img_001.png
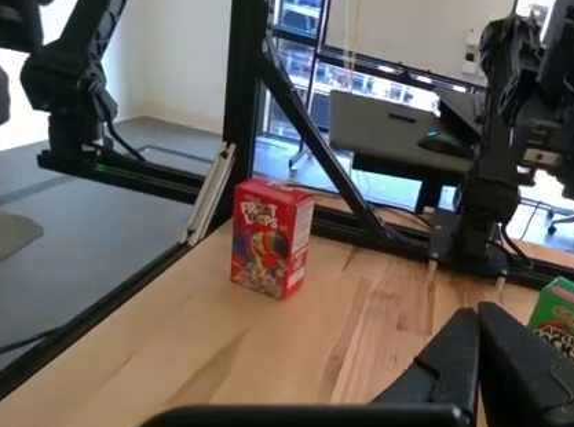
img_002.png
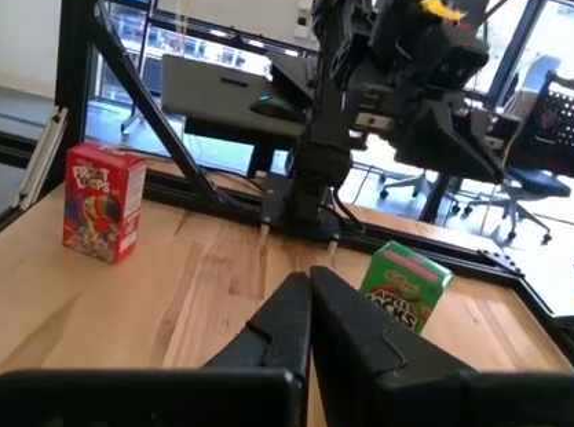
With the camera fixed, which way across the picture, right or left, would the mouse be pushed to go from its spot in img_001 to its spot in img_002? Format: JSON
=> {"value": "left"}
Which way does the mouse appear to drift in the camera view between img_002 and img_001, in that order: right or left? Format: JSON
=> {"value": "right"}
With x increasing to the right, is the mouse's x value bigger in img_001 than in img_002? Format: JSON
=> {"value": "yes"}
